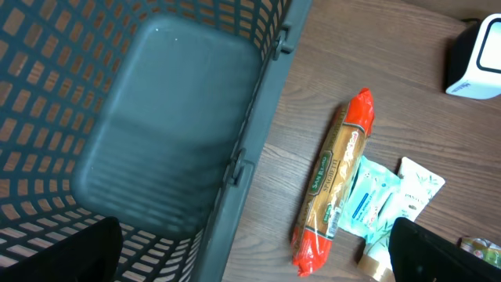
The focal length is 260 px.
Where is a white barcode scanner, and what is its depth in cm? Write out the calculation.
Position in the image: (473, 74)
Opposite edges: (473, 25), (473, 98)
Size in pixels = 98 - 25 = 73 px
Actual size: about 13.1 cm
Depth = focal length * actual size / size in pixels = 260 * 13.1 / 73 = 46.7 cm
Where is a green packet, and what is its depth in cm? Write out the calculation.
Position in the image: (376, 182)
Opposite edges: (350, 232), (383, 166)
Size in pixels = sqrt((383 - 350)^2 + (232 - 166)^2) = 74 px
Actual size: about 12.5 cm
Depth = focal length * actual size / size in pixels = 260 * 12.5 / 74 = 43.9 cm
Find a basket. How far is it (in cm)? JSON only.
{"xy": [143, 79], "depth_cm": 44.3}
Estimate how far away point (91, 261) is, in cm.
7.7
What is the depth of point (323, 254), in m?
0.378
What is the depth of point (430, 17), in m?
0.517
